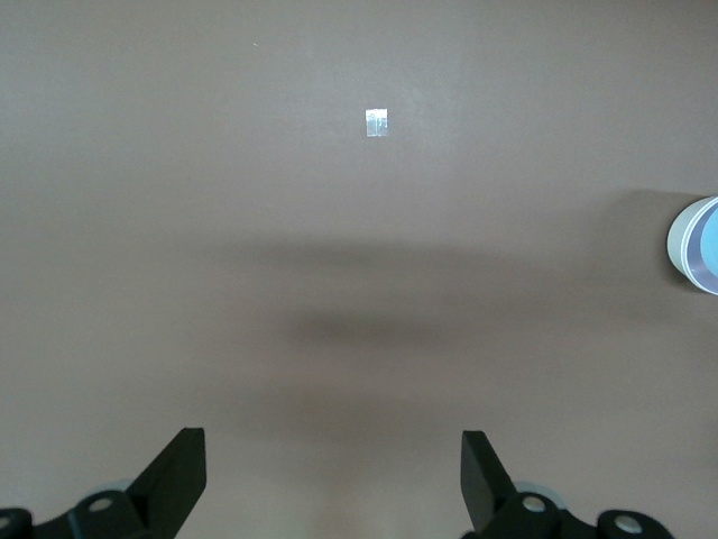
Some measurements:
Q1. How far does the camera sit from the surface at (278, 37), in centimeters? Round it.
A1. 49 cm

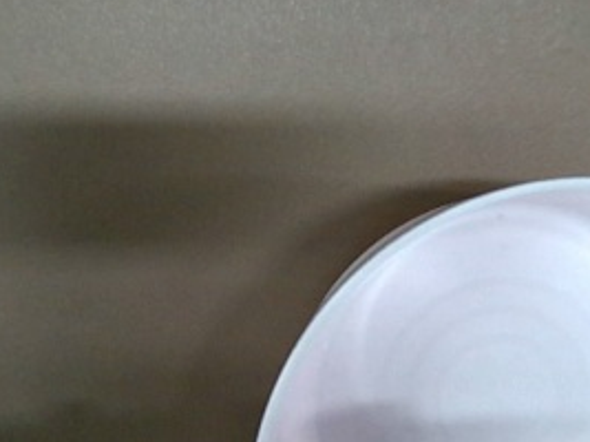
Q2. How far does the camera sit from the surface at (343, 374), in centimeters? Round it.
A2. 20 cm

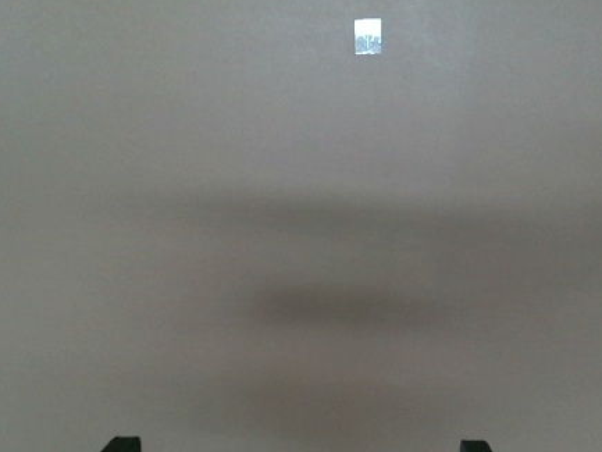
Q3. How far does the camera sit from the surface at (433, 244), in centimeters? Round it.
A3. 53 cm

